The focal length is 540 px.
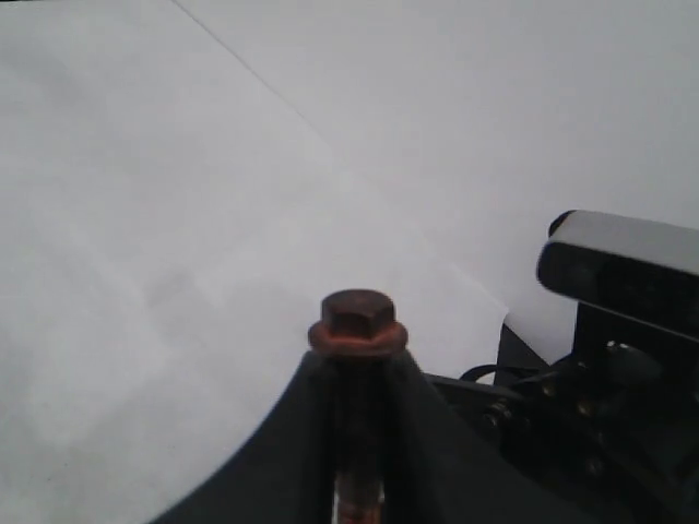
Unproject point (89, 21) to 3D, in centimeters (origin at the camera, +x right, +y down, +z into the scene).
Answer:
(-24.5, -20.4, 51.1)

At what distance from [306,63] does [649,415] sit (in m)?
0.509

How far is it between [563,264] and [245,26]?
1.688 feet

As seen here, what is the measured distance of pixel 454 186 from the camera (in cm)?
58.7

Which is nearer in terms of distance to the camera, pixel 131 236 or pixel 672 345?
pixel 672 345

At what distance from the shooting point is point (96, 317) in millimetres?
337

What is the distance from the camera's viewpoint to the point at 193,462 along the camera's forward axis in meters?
0.318

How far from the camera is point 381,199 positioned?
63.7 cm

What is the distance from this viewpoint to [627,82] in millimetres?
478

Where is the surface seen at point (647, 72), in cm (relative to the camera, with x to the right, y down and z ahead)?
(25.4, -14.3, 46.7)

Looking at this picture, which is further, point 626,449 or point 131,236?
point 131,236

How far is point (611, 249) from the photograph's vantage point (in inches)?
6.90

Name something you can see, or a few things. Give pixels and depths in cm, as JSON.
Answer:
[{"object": "copper-coloured bolt", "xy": [357, 321], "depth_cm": 10.4}]

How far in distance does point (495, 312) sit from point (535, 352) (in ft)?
0.229

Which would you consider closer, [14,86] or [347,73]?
[14,86]

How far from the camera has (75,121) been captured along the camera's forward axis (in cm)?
42.5

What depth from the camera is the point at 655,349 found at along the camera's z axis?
16.8 centimetres

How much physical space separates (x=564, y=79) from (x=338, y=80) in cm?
22.7
